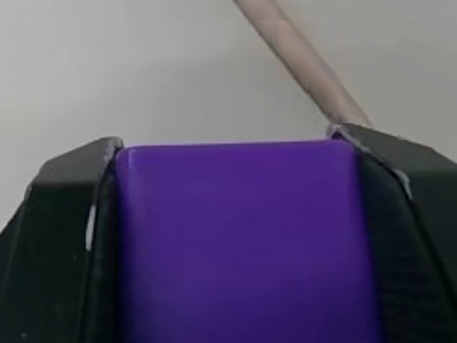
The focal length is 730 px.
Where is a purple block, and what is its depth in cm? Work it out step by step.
Pixel: (252, 332)
Edge pixels: (121, 290), (371, 281)
Span in the image = √((371 − 121)² + (290 − 281)²) = 250 px
Actual span ≈ 2.6 cm
Depth = focal length × actual span ÷ span in the image = 730 × 2.6 ÷ 250 = 7.6 cm
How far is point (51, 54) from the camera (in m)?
0.123
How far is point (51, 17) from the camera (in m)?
0.126
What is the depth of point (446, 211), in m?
0.071
